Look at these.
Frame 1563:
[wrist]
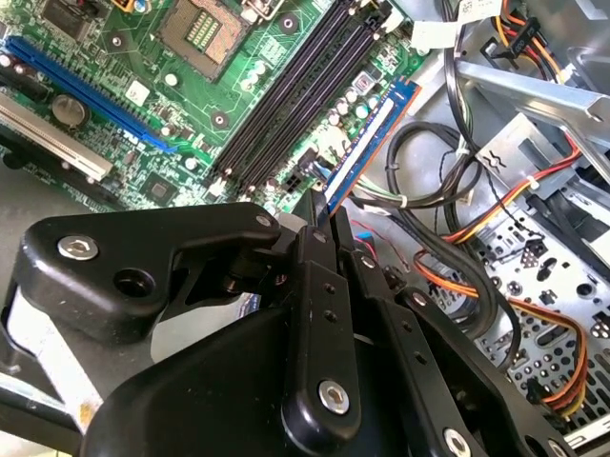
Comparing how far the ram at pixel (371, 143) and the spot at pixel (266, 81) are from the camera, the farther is the spot at pixel (266, 81).
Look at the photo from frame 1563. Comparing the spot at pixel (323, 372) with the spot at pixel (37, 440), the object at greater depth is the spot at pixel (37, 440).
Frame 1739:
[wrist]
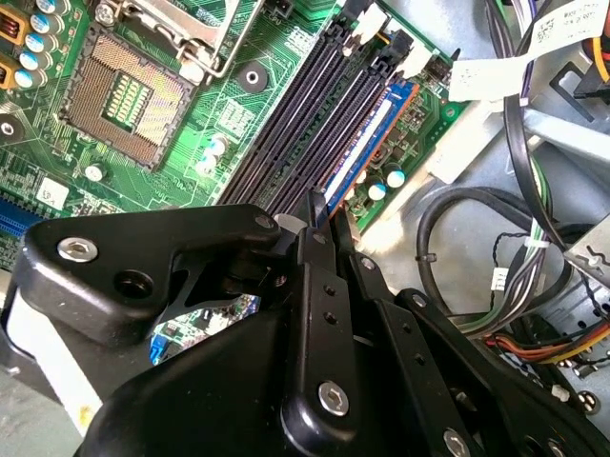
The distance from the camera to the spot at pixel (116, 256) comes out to 0.074 meters.
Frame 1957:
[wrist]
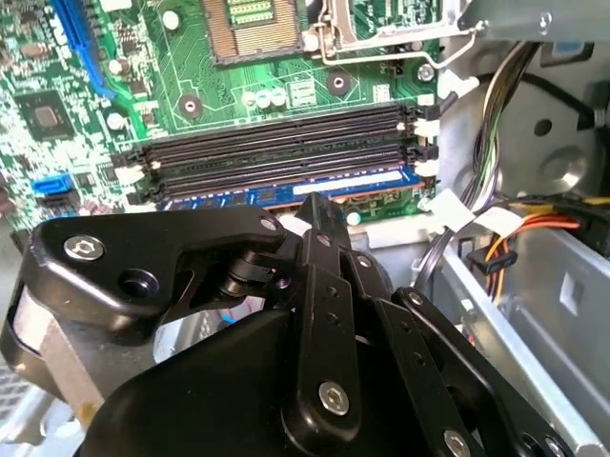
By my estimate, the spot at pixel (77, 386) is 0.063 meters from the camera.
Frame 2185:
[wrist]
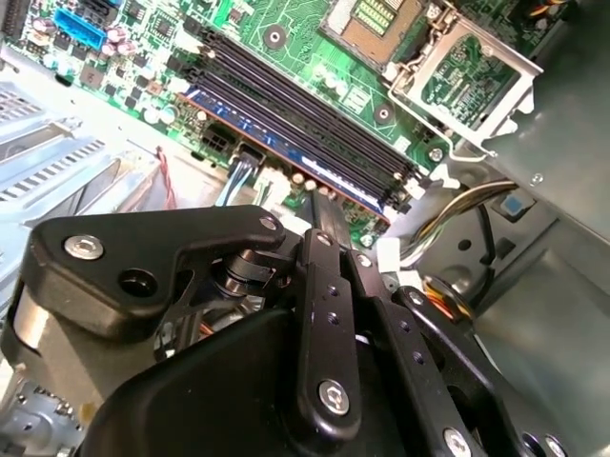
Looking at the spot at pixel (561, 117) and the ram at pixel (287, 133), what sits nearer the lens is the spot at pixel (561, 117).
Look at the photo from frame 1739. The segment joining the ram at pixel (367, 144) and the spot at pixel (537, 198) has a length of 0.066 meters.
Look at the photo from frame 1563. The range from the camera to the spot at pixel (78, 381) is 0.063 meters.
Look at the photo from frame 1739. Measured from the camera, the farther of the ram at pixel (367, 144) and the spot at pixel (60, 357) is the ram at pixel (367, 144).
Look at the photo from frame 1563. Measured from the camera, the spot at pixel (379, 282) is 0.119 meters away.
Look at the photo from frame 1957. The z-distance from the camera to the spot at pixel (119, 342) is 0.067 meters.
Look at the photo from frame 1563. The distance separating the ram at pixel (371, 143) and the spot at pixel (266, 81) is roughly 0.113 meters.
